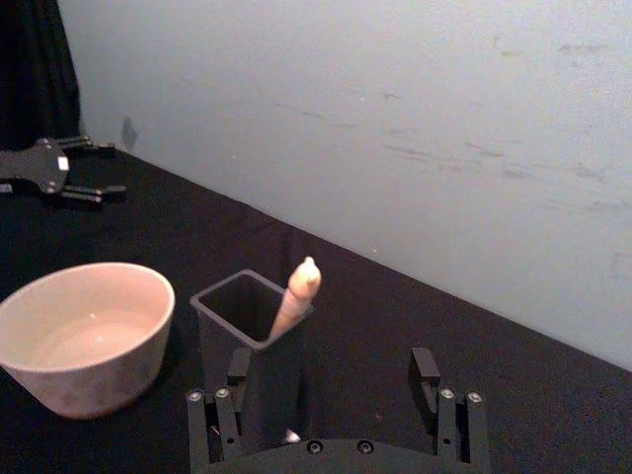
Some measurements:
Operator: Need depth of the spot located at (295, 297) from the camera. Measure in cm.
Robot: 22.7 centimeters.
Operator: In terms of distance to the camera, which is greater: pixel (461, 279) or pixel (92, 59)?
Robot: Pixel (92, 59).
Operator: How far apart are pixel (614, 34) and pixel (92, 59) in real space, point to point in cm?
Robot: 91.6 centimeters.
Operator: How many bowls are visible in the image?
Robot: There is one bowl visible in the image.
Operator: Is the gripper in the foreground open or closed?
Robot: The gripper in the foreground is open.
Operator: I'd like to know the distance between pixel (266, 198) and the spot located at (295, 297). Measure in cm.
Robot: 43.4 centimeters.
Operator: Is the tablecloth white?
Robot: No, it is black.
